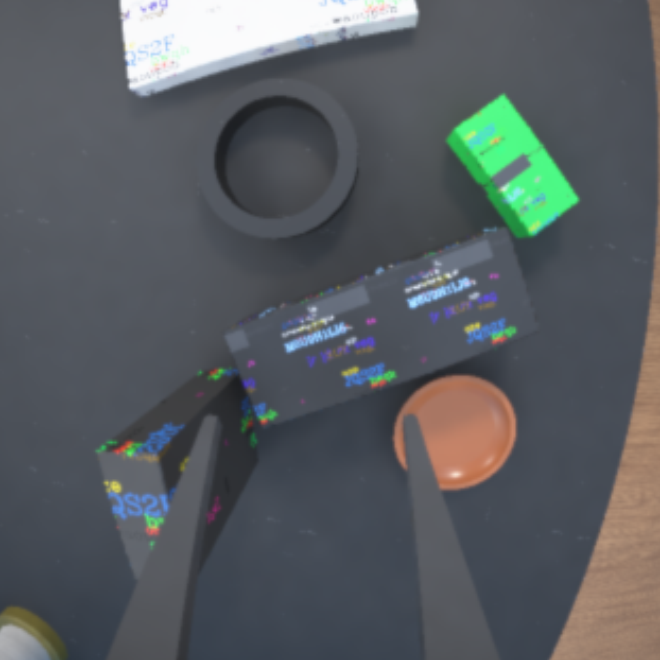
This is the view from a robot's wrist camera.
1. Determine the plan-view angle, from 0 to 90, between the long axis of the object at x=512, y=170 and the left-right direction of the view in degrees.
About 53°.
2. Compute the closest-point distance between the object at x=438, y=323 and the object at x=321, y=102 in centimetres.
About 3.6 cm.
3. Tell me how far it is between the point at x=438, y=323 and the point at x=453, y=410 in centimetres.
About 9.0 cm.
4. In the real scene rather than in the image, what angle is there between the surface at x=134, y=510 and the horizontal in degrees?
About 0°.
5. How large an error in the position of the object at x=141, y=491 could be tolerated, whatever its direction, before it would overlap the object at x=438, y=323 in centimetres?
About 1.6 cm.
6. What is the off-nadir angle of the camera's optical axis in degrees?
About 11°.
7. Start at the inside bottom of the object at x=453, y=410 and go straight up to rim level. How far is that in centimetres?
About 1.0 cm.
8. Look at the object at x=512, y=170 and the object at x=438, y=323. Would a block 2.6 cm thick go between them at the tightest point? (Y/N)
N.
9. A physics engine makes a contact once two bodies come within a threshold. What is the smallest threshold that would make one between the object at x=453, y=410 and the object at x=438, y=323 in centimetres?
About 1.9 cm.
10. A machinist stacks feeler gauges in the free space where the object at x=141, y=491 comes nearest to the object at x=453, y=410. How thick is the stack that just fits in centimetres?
About 9.5 cm.
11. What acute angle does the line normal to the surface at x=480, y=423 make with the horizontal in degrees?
About 90°.
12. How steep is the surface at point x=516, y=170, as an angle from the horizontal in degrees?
About 0°.
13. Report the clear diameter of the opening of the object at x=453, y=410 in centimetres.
About 7.4 cm.
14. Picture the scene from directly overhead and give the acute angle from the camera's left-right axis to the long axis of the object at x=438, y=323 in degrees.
About 21°.
